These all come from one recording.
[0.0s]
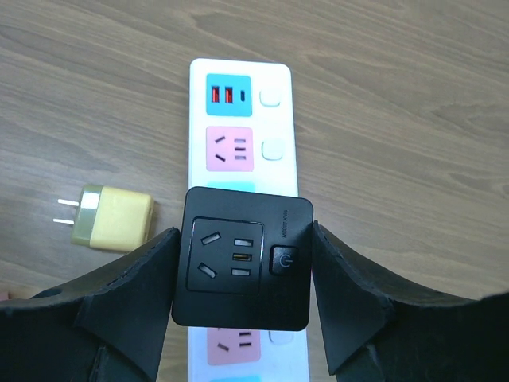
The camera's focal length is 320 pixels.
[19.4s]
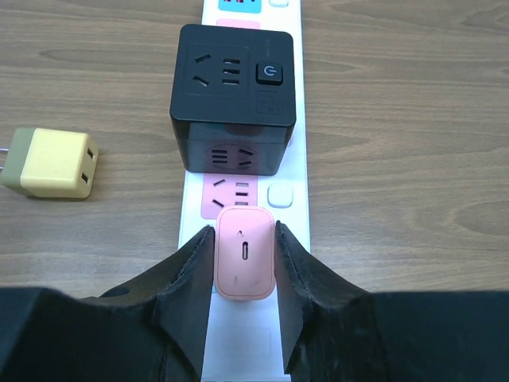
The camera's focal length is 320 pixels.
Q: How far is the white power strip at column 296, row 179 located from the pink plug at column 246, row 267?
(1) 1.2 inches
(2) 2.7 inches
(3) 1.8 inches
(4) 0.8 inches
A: 2
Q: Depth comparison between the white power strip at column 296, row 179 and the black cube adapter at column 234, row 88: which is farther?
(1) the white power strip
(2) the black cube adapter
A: 1
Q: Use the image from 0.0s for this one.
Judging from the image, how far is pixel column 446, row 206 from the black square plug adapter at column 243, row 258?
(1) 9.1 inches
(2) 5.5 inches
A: 1
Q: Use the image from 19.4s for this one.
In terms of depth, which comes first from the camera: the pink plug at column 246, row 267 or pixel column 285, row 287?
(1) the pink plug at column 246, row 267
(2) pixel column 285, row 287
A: 2
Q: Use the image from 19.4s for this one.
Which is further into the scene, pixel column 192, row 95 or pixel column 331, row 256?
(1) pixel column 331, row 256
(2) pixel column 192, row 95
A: 1
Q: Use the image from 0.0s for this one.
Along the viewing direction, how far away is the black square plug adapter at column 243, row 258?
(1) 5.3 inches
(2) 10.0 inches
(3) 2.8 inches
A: 1
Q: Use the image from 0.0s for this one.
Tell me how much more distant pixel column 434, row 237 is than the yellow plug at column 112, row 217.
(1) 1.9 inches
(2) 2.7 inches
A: 2
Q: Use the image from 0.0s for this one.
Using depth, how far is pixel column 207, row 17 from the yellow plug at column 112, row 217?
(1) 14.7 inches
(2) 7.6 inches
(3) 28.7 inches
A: 2
